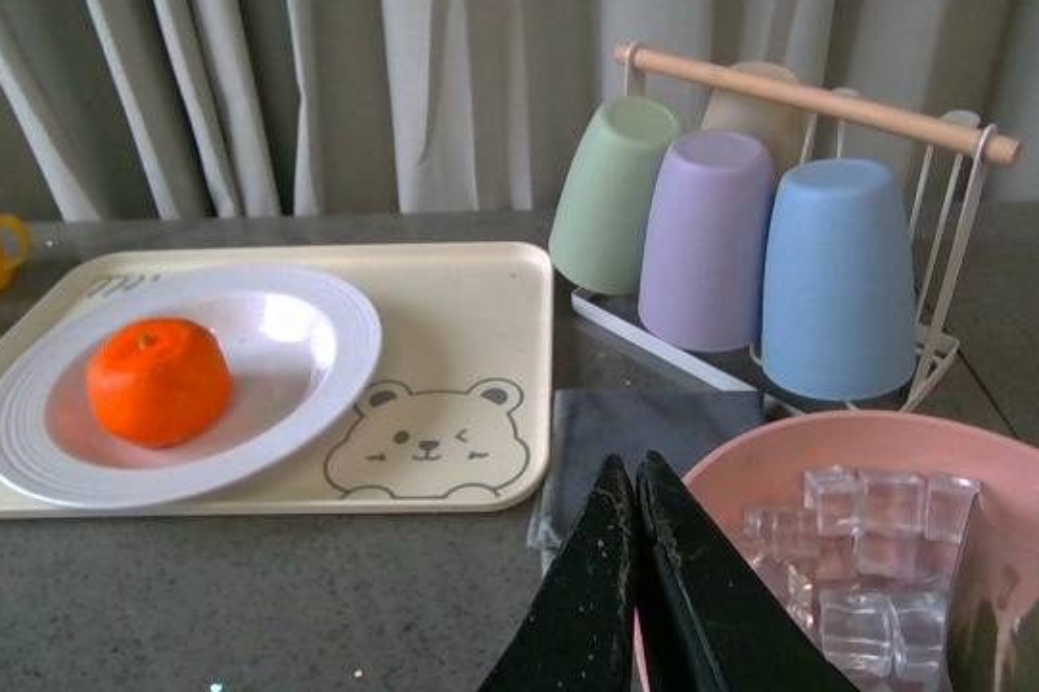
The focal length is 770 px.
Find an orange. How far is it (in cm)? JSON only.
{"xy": [160, 382], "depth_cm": 40.6}
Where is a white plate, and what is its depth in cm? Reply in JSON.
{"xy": [296, 332], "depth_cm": 51.4}
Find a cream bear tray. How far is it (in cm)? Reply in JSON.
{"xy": [462, 372], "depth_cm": 48.8}
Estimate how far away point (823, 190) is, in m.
0.34
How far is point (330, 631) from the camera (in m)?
0.34
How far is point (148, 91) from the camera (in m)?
0.61
